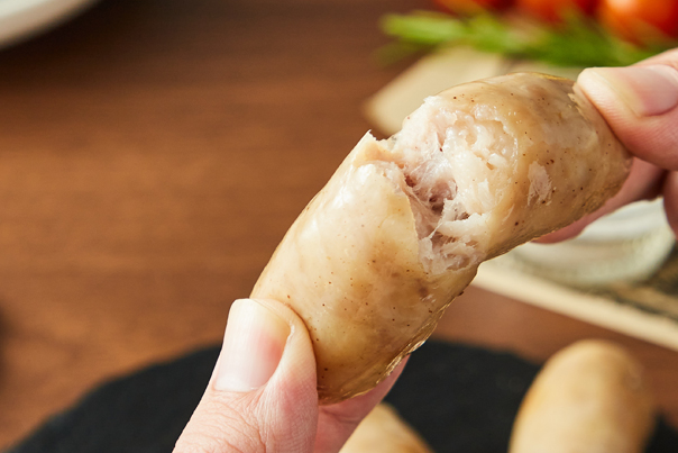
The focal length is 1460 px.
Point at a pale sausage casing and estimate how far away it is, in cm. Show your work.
Pixel: (434, 215)
Edges: (303, 319), (586, 100)
Span in pixels = sqrt((586 - 303)^2 + (319 - 100)^2) = 358 px
Real span ≈ 6.9 cm
Depth = focal length * real span / span in pixels = 1460 * 6.9 / 358 = 28.1 cm
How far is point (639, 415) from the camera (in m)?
0.39
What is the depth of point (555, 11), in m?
0.54
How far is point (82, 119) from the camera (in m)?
0.50
